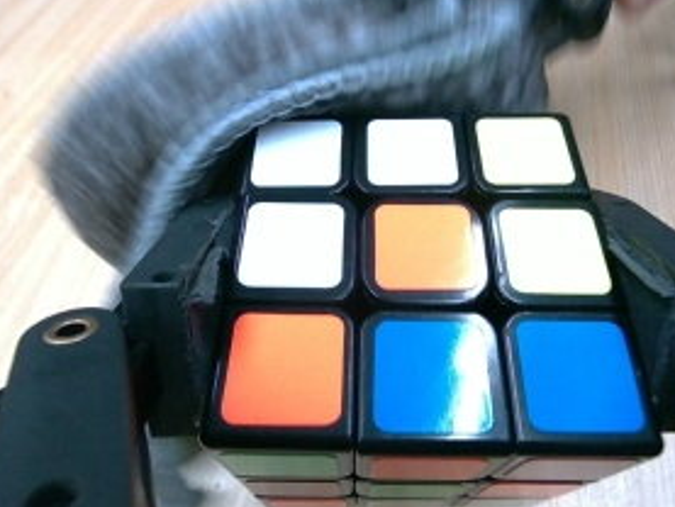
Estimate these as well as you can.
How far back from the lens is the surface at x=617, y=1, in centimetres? About 12.6 centimetres.
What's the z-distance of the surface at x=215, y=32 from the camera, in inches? About 4.7 inches.
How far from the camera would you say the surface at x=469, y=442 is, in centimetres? About 6.6 centimetres.
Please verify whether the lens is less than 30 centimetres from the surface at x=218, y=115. Yes.
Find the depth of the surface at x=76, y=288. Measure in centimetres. About 25.0 centimetres.
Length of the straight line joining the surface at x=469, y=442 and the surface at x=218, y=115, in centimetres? About 7.9 centimetres.
